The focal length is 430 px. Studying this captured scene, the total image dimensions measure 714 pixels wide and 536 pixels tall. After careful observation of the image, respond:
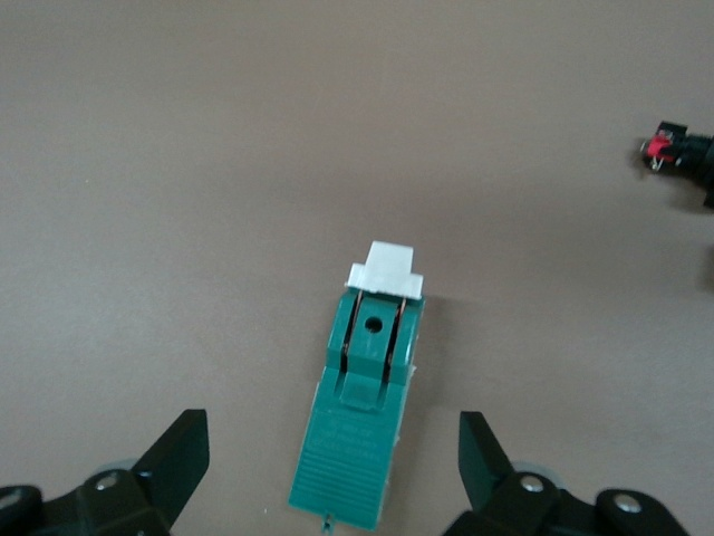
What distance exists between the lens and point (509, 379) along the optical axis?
0.242 metres

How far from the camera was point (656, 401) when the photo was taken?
232 mm

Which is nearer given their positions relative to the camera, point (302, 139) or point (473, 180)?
point (473, 180)

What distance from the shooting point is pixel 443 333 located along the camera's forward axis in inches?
10.02

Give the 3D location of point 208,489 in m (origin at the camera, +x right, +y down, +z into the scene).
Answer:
(-0.081, 0.116, 0.229)

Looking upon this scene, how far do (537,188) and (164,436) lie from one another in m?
0.261

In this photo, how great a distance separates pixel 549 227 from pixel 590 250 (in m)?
0.029

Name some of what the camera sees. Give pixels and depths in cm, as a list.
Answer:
- switch [363,437]: 20.7 cm
- lever [385,271]: 22.0 cm

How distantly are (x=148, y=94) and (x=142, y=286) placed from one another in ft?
0.553

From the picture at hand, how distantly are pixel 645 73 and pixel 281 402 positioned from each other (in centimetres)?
35.0

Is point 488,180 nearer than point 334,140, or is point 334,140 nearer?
point 488,180

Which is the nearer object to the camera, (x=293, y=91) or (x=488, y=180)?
(x=488, y=180)

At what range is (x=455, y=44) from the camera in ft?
1.135

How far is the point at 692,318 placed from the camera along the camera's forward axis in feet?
0.816

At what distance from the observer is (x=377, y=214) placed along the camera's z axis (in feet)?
0.946

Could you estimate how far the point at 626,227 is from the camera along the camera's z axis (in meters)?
0.274

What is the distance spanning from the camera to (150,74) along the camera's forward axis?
35.4 cm

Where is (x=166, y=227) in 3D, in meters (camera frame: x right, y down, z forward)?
(-0.133, -0.031, 0.295)
